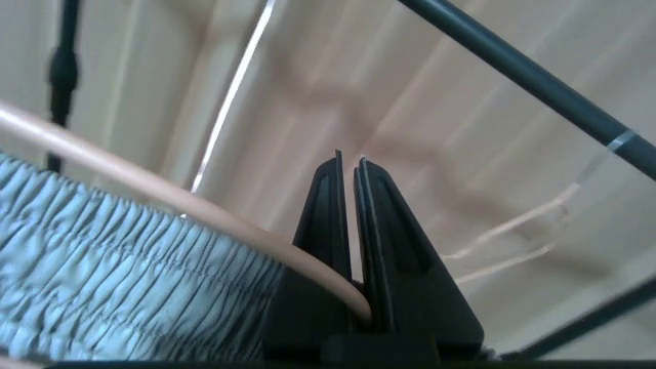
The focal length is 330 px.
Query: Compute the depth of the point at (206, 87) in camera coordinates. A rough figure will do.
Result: It's 60 centimeters away.
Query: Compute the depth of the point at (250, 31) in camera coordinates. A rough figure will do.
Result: It's 52 centimeters away.
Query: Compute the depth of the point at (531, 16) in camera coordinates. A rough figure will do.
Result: It's 44 centimeters away.
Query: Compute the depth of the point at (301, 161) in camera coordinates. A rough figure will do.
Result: It's 64 centimeters away.
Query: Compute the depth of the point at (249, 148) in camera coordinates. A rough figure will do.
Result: It's 65 centimeters away.
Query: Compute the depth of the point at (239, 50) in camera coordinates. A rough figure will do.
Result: It's 55 centimeters away.
